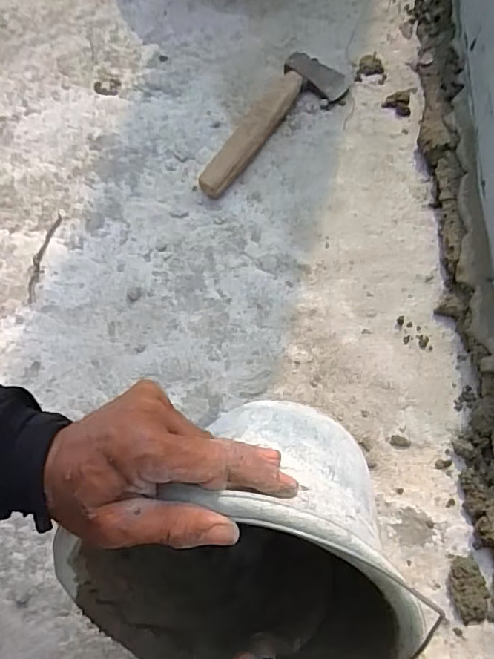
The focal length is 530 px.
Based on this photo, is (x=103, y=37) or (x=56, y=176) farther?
(x=103, y=37)

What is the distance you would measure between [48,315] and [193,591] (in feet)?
1.20

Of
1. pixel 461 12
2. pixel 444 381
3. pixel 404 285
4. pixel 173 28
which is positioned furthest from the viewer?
pixel 173 28

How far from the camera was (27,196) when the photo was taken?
0.74 metres

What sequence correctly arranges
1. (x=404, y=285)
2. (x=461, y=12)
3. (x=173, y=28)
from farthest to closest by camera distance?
(x=173, y=28), (x=461, y=12), (x=404, y=285)

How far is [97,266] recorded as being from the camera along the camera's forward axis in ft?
2.24

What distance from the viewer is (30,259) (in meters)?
0.69

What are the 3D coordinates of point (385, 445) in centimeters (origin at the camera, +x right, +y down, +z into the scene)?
(14.9, 12.6, 53.6)

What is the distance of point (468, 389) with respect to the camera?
1.836 feet

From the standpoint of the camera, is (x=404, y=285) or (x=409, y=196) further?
(x=409, y=196)

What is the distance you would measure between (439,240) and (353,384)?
22.7 centimetres

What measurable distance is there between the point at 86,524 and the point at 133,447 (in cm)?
5.1

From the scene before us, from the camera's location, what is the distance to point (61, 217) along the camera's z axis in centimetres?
72.7

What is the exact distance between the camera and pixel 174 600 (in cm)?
43.0

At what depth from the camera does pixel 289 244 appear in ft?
2.23

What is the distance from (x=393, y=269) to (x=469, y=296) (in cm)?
9.9

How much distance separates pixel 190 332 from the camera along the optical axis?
627 millimetres

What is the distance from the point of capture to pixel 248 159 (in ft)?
2.44

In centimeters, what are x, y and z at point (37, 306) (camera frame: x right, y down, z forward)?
(-23.5, -1.7, 65.6)

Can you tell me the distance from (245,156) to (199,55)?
209 mm

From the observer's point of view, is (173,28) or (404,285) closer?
(404,285)

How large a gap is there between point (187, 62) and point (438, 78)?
35.8cm

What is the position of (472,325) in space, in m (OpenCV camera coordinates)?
(0.251, -0.001, 0.565)
